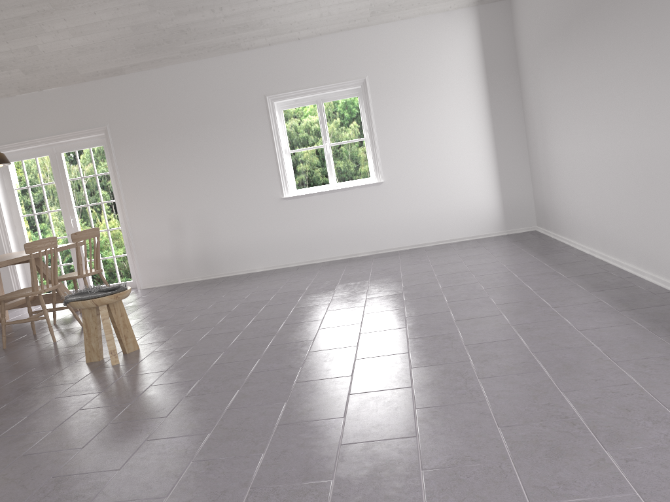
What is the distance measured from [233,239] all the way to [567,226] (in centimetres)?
386

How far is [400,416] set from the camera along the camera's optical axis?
242 centimetres

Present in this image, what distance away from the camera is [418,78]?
673 centimetres

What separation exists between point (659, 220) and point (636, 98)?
0.79 m

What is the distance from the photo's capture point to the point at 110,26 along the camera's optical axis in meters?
6.41

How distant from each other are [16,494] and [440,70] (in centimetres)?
589

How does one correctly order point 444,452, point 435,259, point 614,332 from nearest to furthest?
point 444,452 → point 614,332 → point 435,259

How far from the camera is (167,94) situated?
23.1 ft

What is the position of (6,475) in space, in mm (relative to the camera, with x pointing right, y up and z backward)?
(-1409, -965, -2491)

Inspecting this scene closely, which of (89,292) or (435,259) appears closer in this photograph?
(89,292)

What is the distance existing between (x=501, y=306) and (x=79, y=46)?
18.3 ft

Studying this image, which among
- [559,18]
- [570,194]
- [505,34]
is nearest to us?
[559,18]

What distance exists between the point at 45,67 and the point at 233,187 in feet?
8.50

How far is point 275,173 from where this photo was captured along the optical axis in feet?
23.1

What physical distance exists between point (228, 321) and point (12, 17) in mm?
4282

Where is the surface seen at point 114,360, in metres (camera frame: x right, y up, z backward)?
(-1.52, -0.75, -3.99)

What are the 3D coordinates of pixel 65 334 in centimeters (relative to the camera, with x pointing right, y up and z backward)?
(-247, -77, -533)

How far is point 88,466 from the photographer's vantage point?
245 cm

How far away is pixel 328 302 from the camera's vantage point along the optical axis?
484cm

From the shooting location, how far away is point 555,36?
5.10 meters

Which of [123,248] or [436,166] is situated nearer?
[436,166]

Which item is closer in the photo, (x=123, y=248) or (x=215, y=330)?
(x=215, y=330)

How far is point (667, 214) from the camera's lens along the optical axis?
3485 millimetres
